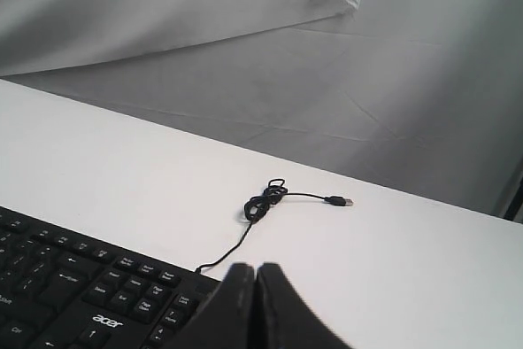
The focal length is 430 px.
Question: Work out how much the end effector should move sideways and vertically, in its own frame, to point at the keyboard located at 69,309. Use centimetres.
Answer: Move 13.2 centimetres left and 11.8 centimetres down.

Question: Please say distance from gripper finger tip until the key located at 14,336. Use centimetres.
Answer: Close to 24.1 centimetres.

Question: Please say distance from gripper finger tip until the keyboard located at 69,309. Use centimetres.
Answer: Close to 24.9 centimetres.

